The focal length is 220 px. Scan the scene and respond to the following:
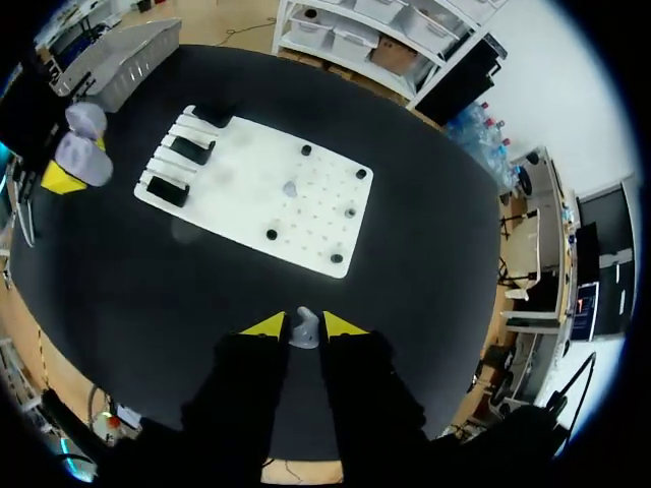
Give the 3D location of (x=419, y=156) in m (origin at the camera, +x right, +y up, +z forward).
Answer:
(0.189, 0.143, 0.326)

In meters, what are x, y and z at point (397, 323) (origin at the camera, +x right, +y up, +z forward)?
(0.120, -0.122, 0.270)

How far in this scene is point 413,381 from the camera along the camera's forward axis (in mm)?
263

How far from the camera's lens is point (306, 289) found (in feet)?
0.817

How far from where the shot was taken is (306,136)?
280mm

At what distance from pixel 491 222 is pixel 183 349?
61.4 cm

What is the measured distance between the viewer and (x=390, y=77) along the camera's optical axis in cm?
123.2

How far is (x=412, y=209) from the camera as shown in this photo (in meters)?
0.302

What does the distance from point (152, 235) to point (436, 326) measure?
43.4cm

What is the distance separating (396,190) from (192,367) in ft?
1.222

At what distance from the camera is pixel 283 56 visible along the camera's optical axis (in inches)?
47.64

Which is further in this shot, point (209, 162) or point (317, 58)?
point (317, 58)

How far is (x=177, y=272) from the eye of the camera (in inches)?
8.53

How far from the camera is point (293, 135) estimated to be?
10.84 inches

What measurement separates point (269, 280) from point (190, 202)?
0.132 metres

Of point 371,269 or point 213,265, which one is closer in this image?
point 213,265

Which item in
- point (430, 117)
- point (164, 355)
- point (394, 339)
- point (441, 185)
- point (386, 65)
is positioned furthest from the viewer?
point (430, 117)

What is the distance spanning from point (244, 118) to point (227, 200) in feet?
0.427

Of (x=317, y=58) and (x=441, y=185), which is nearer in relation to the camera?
(x=441, y=185)

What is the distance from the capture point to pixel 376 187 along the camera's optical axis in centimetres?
29.2

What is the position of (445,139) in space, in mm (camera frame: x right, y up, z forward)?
(283, 208, 361)

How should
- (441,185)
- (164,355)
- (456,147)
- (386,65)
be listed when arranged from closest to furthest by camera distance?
(164,355) → (441,185) → (456,147) → (386,65)

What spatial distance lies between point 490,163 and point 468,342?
1.391 m
